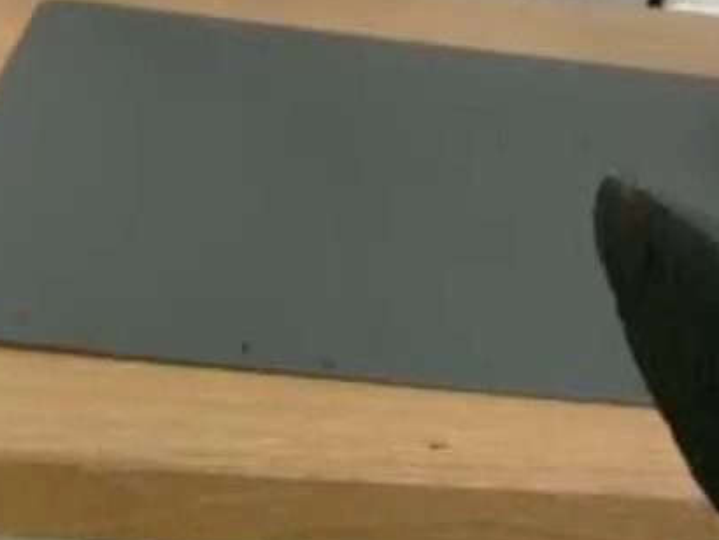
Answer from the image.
Q: Is the camera more than 50 cm away from point <616, 425>?
A: No
Q: From the camera's point of view, is point <137, 526> more than 20 cm away?
A: Yes
Q: How far away from the viewer does point <102, 460> sit? A rough figure will do.
A: 24 cm
Q: From where this photo was taken, how far away is point <563, 16>? A rough figure will do.
A: 84 cm
Q: Which of point <626, 444> or point <472, 121> is the shorter distance from the camera?
A: Point <626, 444>
Q: At what distance from the camera does point <6, 432> appear? A rough figure will do.
A: 24 cm
Q: How far is point <616, 425> from point <563, 16>? A rough figure will do.
A: 59 cm
